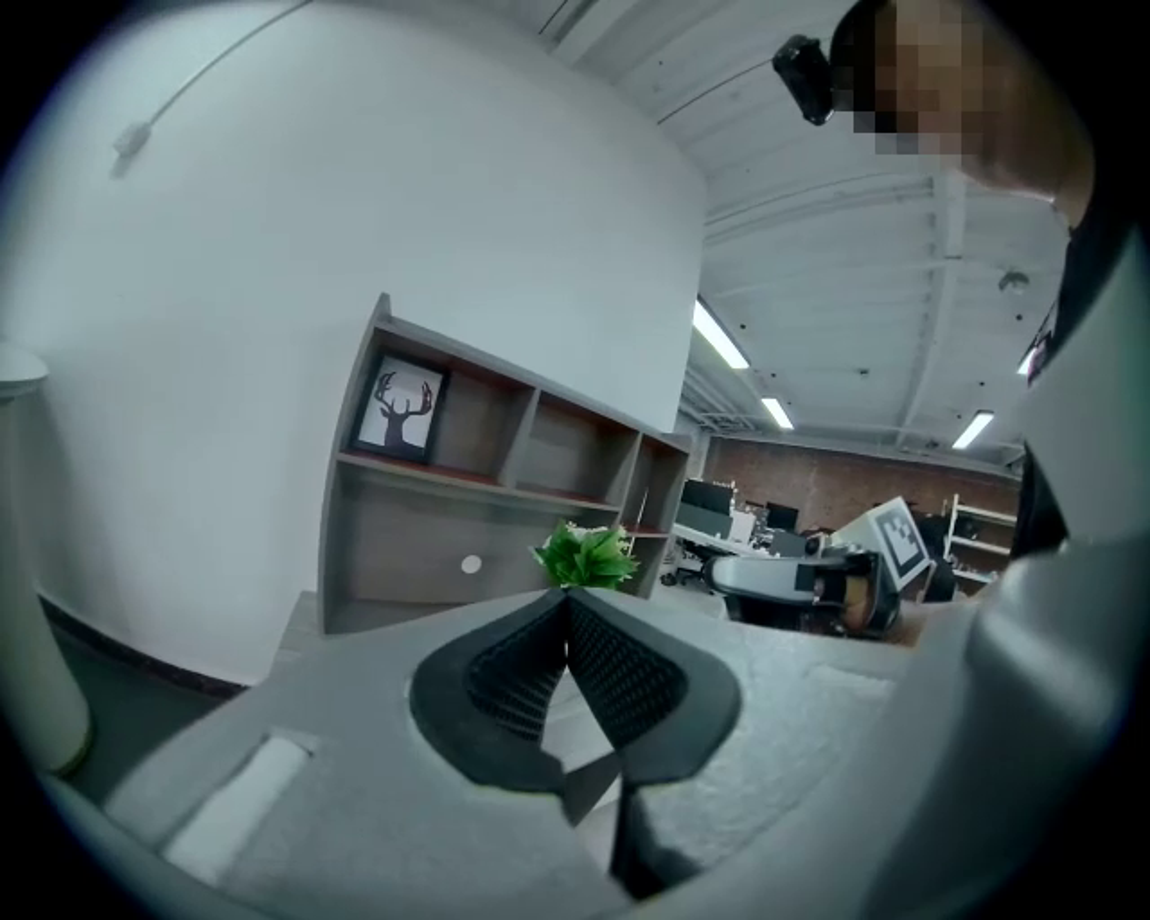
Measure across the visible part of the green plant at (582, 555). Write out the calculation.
Real size ≈ 18.1 cm
Edge pixels: (532, 554), (635, 557)
Size in pixels = √((635 - 532)² + (557 - 554)²) = 103 px
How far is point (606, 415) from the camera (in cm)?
64.0
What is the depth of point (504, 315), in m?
0.597
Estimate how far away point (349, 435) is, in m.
0.402
